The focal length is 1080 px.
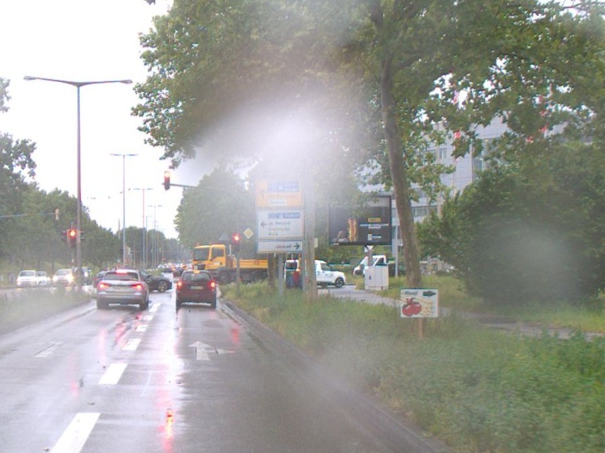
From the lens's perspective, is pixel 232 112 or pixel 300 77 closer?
pixel 300 77

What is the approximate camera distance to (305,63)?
103ft

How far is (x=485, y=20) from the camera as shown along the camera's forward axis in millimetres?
15975

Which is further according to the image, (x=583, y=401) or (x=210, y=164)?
(x=210, y=164)

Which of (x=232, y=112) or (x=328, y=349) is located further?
(x=232, y=112)

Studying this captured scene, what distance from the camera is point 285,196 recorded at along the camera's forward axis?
4486 cm

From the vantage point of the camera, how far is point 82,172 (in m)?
52.4

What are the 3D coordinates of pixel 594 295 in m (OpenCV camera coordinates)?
(9.27, 2.11, 35.25)

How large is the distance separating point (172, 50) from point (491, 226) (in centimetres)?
1139

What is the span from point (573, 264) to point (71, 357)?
22879mm

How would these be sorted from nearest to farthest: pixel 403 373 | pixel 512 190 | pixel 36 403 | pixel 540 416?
pixel 540 416, pixel 403 373, pixel 36 403, pixel 512 190

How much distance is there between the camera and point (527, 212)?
37422mm

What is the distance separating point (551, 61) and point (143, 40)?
19.8 meters

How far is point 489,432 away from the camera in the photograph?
8.18m

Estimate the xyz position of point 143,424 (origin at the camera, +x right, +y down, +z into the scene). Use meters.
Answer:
(-1.57, 1.87, 10.48)

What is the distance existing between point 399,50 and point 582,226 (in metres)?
19.2

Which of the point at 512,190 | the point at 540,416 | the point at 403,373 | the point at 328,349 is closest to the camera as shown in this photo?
the point at 540,416

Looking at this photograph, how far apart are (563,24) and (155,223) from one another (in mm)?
28660

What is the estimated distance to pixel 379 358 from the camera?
12.8m

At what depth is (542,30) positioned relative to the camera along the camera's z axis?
55.7 feet

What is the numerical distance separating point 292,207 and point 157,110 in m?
7.12

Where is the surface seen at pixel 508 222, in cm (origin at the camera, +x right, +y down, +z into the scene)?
(654, -9, 3516)

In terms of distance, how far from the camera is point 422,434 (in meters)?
9.58
